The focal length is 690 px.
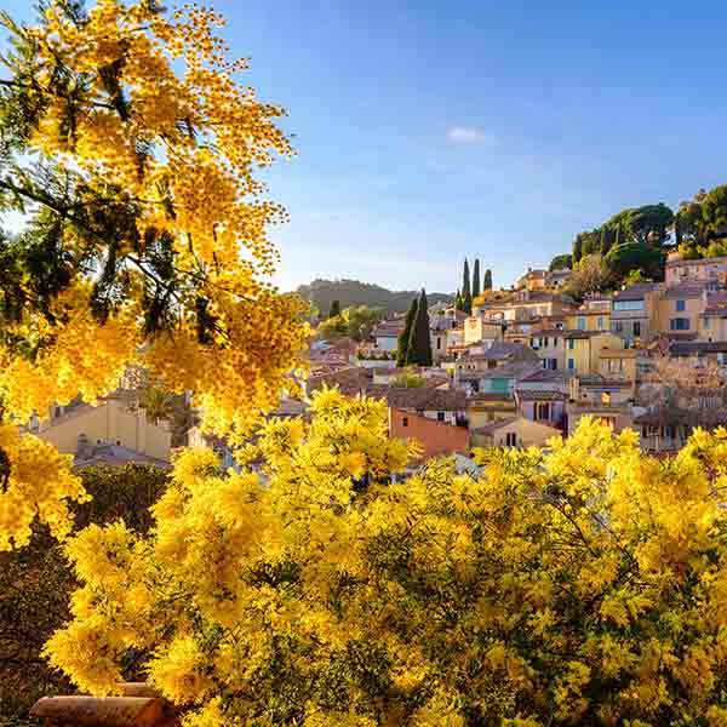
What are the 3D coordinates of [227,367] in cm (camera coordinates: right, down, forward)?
(-87, 3, 438)

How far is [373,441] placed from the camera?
764 cm

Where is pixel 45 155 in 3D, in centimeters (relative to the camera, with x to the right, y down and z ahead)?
(-185, -121, 401)

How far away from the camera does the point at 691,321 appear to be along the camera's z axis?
6106cm

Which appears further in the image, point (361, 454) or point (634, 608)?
point (361, 454)

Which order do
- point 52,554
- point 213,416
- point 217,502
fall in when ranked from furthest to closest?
point 52,554 > point 217,502 > point 213,416

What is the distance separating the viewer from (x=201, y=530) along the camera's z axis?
5.72 meters

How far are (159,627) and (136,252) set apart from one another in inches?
168

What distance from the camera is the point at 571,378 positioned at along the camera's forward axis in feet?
156

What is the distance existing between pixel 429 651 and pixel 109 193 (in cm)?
491

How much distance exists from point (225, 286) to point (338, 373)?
1904 inches

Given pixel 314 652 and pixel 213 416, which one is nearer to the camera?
pixel 213 416

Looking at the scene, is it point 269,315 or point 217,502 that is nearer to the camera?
point 269,315

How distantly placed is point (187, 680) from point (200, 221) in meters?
4.30

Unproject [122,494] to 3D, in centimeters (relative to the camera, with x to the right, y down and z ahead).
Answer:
(-694, 379, 1984)

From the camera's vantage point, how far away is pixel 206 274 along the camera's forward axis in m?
4.39

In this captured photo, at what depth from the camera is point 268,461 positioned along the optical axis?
873 cm

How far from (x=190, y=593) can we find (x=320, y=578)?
1246mm

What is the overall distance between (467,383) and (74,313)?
47193 millimetres

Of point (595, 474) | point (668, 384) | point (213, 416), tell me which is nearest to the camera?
point (213, 416)

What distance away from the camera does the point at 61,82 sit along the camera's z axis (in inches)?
152

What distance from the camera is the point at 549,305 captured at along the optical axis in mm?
71938

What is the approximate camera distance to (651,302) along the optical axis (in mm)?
61281
